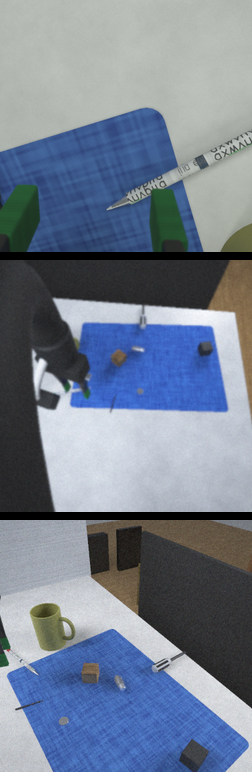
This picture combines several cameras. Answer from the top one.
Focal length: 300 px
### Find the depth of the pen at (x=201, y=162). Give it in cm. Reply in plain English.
The pen at (x=201, y=162) has a depth from the camera of 18.9 cm.

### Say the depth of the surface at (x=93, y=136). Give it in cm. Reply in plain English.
The surface at (x=93, y=136) is at a depth of 19.3 cm.

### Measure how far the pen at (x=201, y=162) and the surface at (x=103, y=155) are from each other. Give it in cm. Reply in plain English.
The 3D distance between the pen at (x=201, y=162) and the surface at (x=103, y=155) comes to 6.2 cm.

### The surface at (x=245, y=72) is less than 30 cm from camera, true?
yes

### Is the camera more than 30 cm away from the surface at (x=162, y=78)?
no

